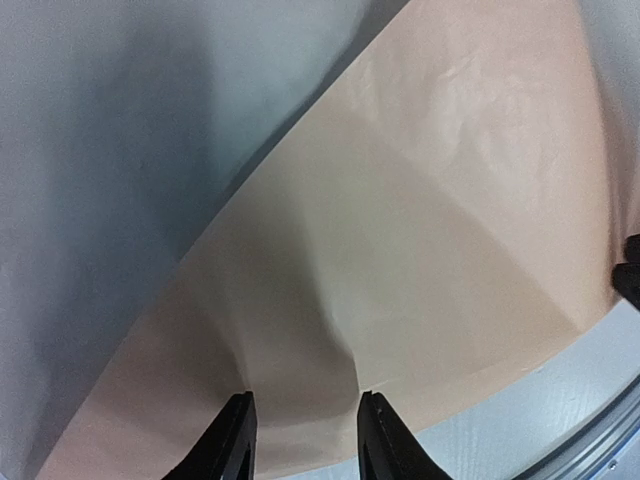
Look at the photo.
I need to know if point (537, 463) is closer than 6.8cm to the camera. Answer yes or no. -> No.
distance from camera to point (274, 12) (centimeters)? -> 10.3
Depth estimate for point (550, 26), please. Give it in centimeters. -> 13.0
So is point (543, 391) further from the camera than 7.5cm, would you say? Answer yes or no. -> Yes.
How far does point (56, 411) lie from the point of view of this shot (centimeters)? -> 10.0
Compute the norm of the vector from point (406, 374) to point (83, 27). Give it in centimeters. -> 18.2
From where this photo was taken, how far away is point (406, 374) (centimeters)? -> 12.5
